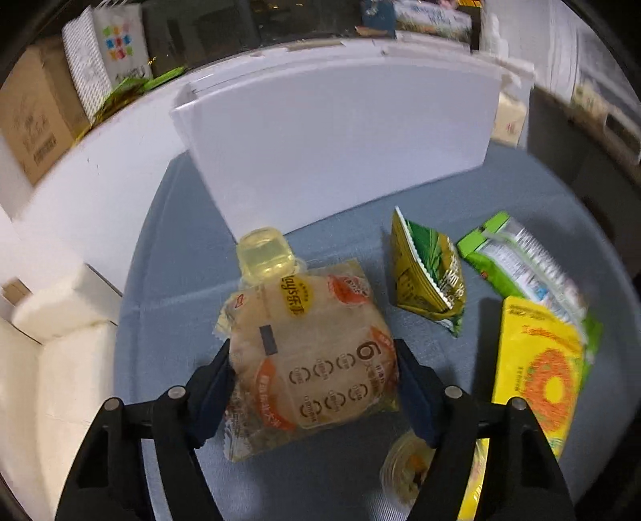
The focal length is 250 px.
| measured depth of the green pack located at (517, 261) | 133 mm |
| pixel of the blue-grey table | (192, 261) |
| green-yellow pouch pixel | (428, 281) |
